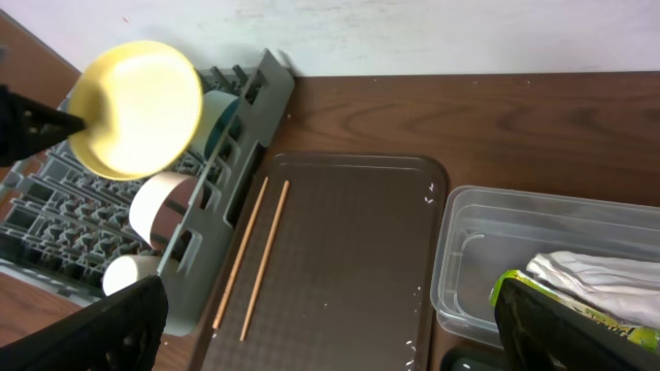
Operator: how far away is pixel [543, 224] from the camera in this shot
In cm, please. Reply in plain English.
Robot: From where the picture was taken, pixel [543, 224] is about 38.1 cm away.
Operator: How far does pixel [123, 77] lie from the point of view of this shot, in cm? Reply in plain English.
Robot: Relative to the camera, pixel [123, 77] sits at a depth of 43.7 cm.
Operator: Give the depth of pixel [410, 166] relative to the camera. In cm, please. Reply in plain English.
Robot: In camera coordinates, pixel [410, 166] has a depth of 48.3 cm.
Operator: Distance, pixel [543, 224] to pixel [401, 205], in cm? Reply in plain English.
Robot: Measured point to point, pixel [543, 224] and pixel [401, 205] are 16.8 cm apart.
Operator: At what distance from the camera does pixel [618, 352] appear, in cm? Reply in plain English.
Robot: Pixel [618, 352] has a depth from the camera of 6.0 cm.
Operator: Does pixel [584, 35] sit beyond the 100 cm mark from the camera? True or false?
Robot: false
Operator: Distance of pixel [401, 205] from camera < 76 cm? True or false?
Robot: true
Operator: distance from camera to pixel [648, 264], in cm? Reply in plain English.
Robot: In this image, the depth of pixel [648, 264] is roughly 32.6 cm.
